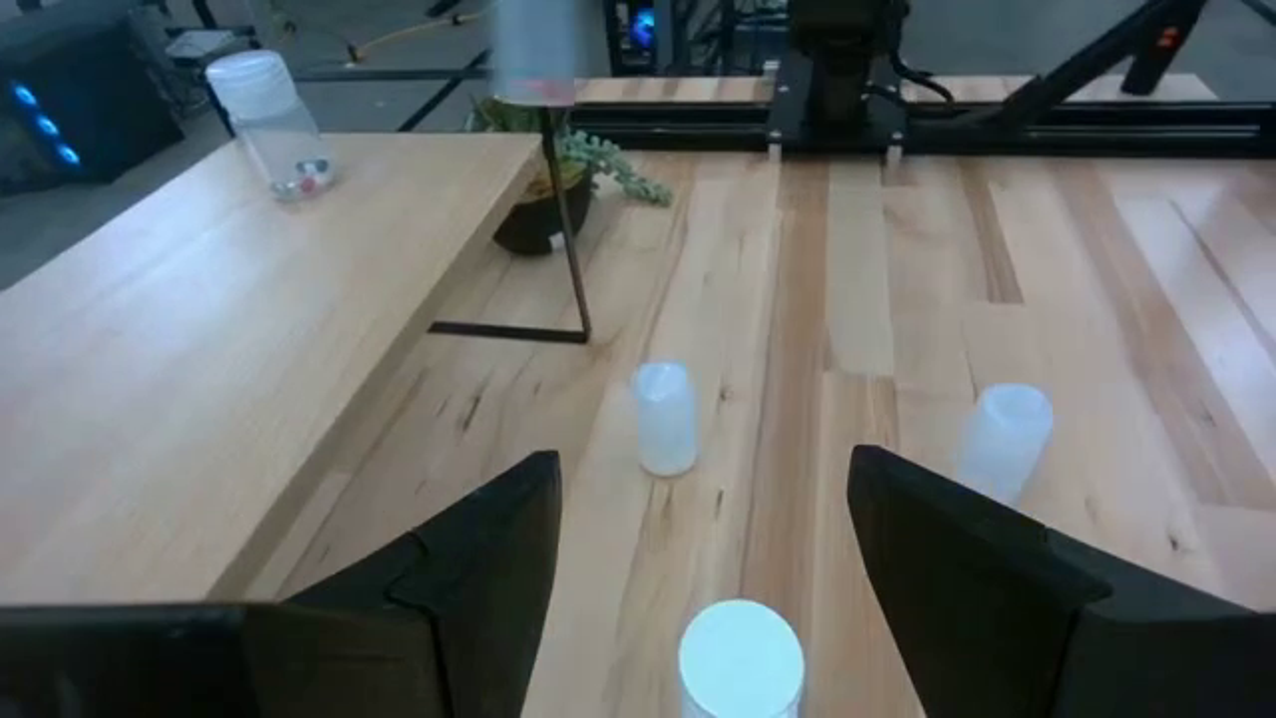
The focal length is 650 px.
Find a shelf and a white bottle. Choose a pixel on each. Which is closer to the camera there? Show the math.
Shelf: pixel (260, 320), depth: about 25.0 cm
White bottle: pixel (738, 659), depth: about 20.2 cm
Comparison: 20.2 < 25.0
Closer to the camera: white bottle
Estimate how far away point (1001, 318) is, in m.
0.432
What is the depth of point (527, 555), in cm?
8.5
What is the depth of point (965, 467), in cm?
32.8
